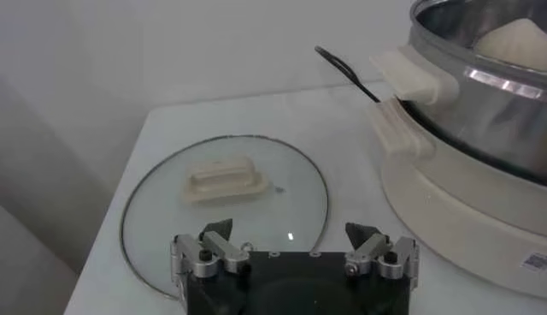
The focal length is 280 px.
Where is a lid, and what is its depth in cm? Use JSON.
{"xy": [244, 178], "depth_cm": 36.8}
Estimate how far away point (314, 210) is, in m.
0.374
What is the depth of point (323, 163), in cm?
44.4
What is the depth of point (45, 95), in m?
0.541
